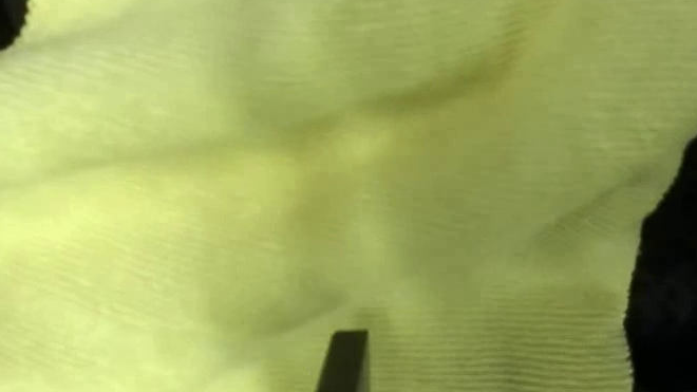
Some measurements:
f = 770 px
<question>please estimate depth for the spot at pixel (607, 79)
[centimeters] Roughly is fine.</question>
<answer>Approximately 14 cm.</answer>
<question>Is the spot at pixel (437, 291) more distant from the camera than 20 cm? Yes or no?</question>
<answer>no</answer>
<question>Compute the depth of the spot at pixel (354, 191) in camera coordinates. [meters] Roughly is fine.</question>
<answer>0.16 m from the camera.</answer>
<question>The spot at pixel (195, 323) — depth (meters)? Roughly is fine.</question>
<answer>0.16 m or so.</answer>
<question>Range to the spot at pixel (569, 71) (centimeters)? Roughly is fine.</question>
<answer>15 cm or so.</answer>
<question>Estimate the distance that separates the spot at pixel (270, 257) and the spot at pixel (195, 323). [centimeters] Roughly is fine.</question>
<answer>2 cm or so.</answer>
